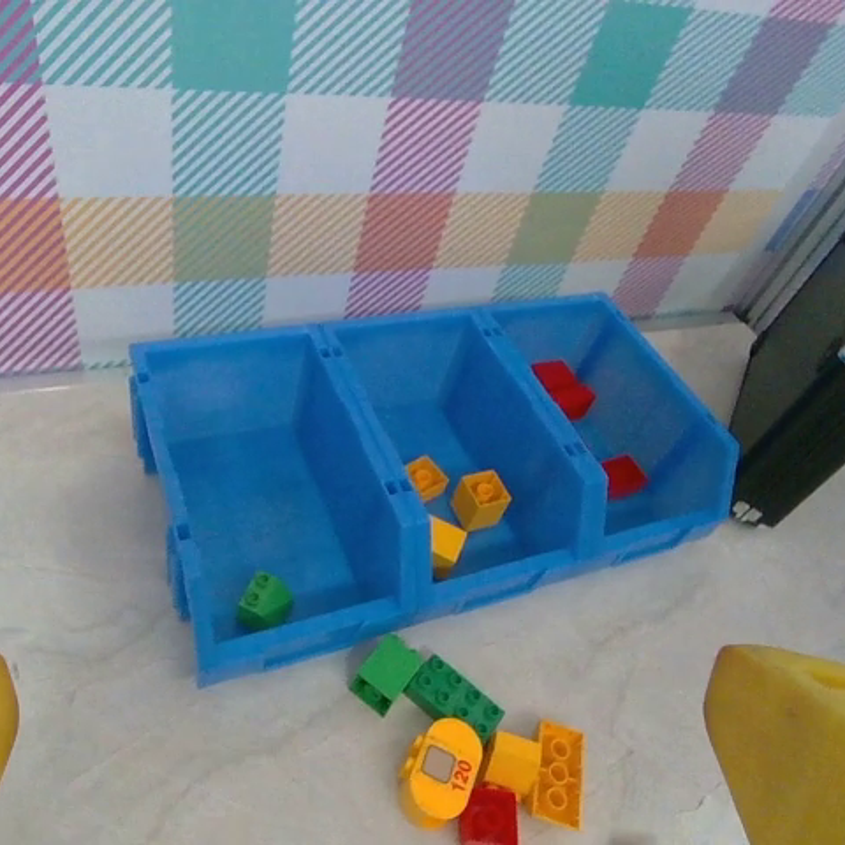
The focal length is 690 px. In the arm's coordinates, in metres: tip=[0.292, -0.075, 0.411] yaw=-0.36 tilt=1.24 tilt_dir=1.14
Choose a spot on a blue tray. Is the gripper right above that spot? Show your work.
Blue tray: pixel (301, 645)
Where the gripper would land: below the image
Gap right in the image ≈ 0.029 m
Gap up in the image ≈ 0.178 m
Image right, in the arm's axes = (cos(yaw), sin(yaw)) = (cos(-0.36), sin(-0.36)) = (0.936, -0.352)
Image up, in the arm's axes = (-sin(yaw), cos(yaw)) = (0.352, 0.936)
Move = gap right × image right + gap up × image up = 0.029 × (0.936, -0.352) + 0.178 × (0.352, 0.936) = (0.090, 0.156) m
Target = tip + move = (0.292, -0.075) + (0.090, 0.156) = (0.382, 0.081) m
Length of the move = √(0.090² + 0.156²) = 0.180 m
Lined up (within 0.02 m)? 0.180 ≥ 0.02, so no
